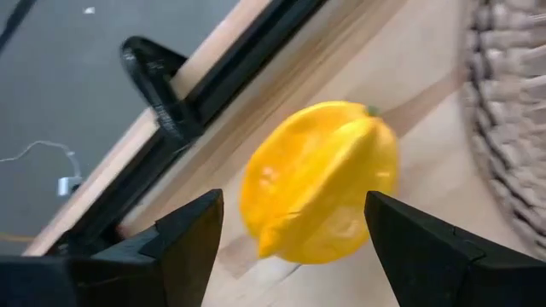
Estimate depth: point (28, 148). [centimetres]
It's roughly 121.3 centimetres from the lens.
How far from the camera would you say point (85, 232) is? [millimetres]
It's 219 millimetres away.
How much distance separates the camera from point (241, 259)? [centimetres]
Around 20.3 centimetres.
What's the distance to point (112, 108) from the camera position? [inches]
Depth: 43.2 inches.
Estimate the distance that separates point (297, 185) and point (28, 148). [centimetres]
Just about 153.5 centimetres.
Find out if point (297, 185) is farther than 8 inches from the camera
No.
